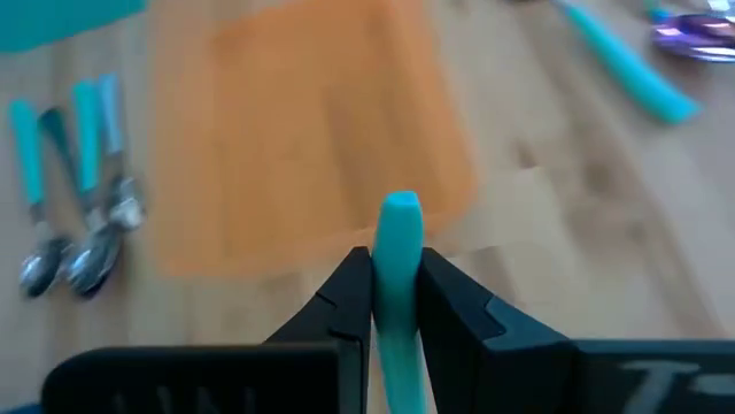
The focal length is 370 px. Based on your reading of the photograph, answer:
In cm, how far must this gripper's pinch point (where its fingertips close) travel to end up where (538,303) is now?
16.0

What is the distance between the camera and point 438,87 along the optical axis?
285 mm

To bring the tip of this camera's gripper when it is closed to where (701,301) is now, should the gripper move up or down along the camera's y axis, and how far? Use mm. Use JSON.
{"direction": "down", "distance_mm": 38}

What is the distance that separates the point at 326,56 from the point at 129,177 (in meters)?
0.19

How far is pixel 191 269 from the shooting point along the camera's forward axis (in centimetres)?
27.6

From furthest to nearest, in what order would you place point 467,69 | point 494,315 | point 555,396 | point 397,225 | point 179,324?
point 467,69 > point 179,324 > point 397,225 > point 494,315 > point 555,396

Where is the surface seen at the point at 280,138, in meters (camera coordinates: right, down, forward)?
(-0.068, -0.052, 0.295)

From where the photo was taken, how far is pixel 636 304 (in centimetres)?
22.1

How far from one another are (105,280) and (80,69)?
0.22 m

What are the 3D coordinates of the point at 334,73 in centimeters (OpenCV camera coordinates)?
(-2.6, -10.7, 30.5)

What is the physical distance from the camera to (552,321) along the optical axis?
22.5 cm

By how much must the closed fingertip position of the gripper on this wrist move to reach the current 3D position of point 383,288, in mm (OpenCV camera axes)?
(-6, 2, -15)

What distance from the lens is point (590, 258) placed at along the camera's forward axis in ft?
0.76

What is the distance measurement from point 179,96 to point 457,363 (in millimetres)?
337

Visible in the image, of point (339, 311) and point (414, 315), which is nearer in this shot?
point (339, 311)

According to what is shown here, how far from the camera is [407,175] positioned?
0.27 meters

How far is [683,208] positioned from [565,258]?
3.13 inches

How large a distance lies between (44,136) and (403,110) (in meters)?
0.33

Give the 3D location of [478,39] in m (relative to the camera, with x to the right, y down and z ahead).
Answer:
(0.088, -0.129, 0.291)

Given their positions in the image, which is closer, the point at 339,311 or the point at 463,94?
the point at 339,311

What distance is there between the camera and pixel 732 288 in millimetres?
215

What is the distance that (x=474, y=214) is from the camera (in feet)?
0.83

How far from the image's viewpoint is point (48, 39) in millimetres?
370

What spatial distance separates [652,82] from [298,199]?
259 millimetres

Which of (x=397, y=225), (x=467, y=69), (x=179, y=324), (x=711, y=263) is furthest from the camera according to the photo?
(x=467, y=69)

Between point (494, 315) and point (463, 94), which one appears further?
point (463, 94)

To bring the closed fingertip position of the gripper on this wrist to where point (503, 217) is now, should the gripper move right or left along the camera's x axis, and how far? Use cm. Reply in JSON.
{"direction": "right", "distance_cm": 8.1}
